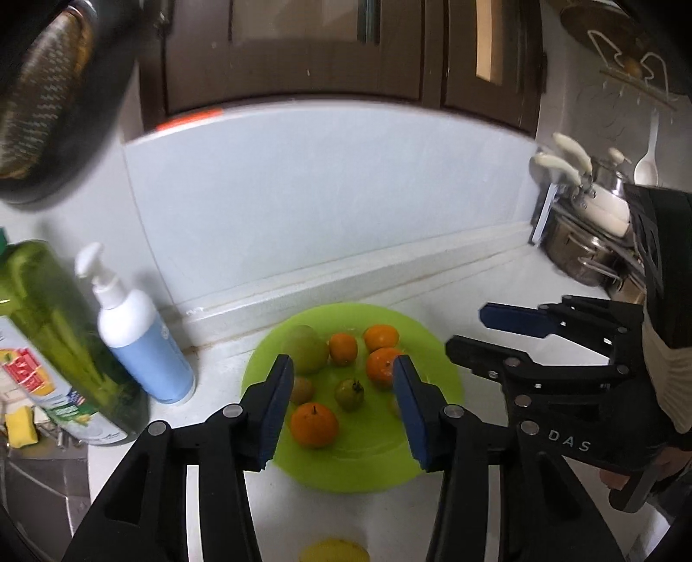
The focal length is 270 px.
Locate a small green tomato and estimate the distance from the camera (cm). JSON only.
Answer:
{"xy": [349, 394], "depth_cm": 23.1}

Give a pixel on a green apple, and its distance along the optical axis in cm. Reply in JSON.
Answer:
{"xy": [305, 348], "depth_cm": 24.8}

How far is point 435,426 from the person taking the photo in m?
0.073

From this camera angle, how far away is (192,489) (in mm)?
165

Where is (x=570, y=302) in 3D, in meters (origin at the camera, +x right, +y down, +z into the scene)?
(0.157, 0.006, 0.133)

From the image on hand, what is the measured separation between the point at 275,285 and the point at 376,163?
18.5 centimetres

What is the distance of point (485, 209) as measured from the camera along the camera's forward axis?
0.408 metres

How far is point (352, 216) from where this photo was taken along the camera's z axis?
0.998ft

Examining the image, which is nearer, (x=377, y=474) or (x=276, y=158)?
(x=377, y=474)

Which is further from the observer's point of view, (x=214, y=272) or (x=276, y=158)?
(x=214, y=272)

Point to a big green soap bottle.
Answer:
(56, 342)

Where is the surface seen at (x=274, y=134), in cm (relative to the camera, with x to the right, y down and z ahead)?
(-6.3, -14.7, 20.8)

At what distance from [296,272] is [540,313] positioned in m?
0.261

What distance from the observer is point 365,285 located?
1.187 ft

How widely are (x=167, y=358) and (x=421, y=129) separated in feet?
1.199

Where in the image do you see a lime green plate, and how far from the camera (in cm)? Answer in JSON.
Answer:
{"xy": [372, 463], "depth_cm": 19.2}

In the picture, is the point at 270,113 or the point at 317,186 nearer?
the point at 270,113

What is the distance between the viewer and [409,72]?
26.8 centimetres

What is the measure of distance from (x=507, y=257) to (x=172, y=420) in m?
0.624

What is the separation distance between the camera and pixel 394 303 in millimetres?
366

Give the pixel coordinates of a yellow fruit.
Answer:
[335,551]

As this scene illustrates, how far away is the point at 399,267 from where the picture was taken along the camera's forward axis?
373mm
